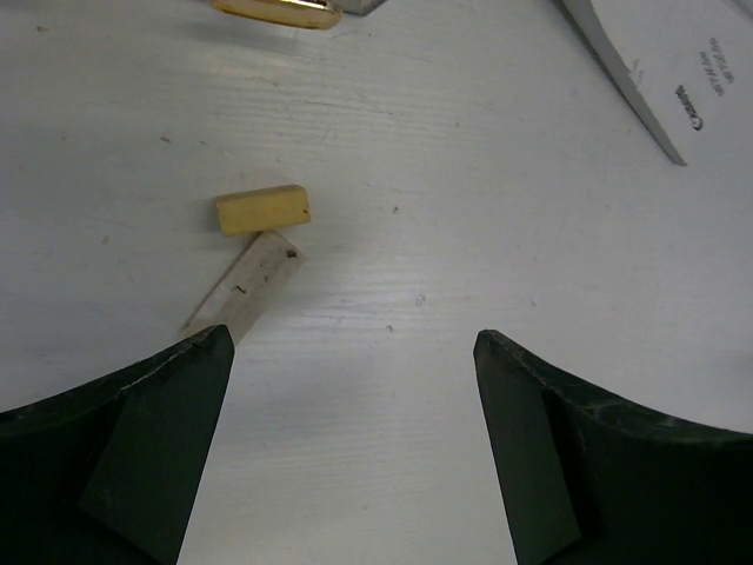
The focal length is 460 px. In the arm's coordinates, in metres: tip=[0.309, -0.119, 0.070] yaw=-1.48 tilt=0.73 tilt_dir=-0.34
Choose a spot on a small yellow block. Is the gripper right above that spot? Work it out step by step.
Small yellow block: at (262, 210)
Going straight down, the gripper lands at: (312, 298)
Gap right in the picture ~ -0.021 m
Gap up in the picture ~ 0.040 m
Picture right, in the arm's axes = (cos(yaw), sin(yaw)) = (cos(-1.48), sin(-1.48)) = (0.091, -0.996)
Picture up, in the arm's axes = (-sin(yaw), cos(yaw)) = (0.996, 0.091)
Move = gap right * picture right + gap up * picture up = -0.021 * (0.091, -0.996) + 0.040 * (0.996, 0.091) = (0.038, 0.025) m
Goal = tip + move = (0.309, -0.119) + (0.038, 0.025) = (0.347, -0.094) m
Distance to move = sqrt(0.038**2 + 0.025**2) = 0.045 m
Lined up (within 0.02 m)? 0.045 >= 0.02, so no
